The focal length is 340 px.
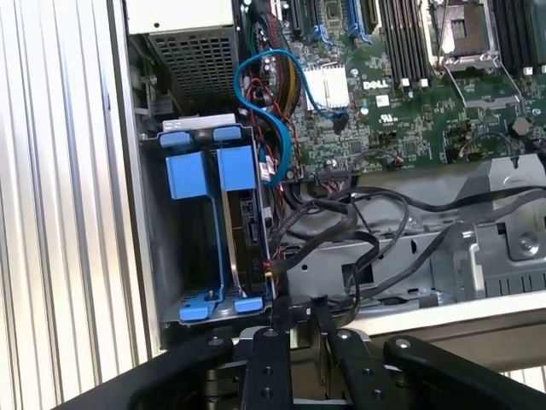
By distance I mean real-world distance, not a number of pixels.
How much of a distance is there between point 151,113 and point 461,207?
0.886 ft

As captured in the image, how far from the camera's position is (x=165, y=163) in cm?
23.2

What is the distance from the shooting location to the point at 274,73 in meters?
0.340

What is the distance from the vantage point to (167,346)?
0.619 ft

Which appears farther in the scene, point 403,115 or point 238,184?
point 403,115

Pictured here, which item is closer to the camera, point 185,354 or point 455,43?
point 185,354

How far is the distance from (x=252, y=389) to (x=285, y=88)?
0.257 meters

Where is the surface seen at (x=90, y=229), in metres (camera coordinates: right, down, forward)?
(-0.185, 0.020, 0.342)

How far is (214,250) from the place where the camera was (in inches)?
13.34

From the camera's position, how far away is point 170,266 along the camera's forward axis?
241 millimetres

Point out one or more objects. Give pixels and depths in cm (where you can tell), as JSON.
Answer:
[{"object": "disk", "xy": [250, 228], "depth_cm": 21.0}, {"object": "black wires", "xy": [348, 224]}, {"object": "blue wire", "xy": [283, 147]}]

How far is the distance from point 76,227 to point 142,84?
0.194 metres

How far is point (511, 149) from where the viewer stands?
36.2 centimetres

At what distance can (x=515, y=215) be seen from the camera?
0.276m

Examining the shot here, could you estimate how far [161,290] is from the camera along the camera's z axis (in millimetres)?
214

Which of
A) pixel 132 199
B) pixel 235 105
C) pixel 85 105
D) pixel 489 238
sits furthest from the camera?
pixel 85 105

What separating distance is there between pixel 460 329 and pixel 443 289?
61 mm

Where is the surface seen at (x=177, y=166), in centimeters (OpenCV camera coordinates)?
(-5.7, -2.6, 20.4)
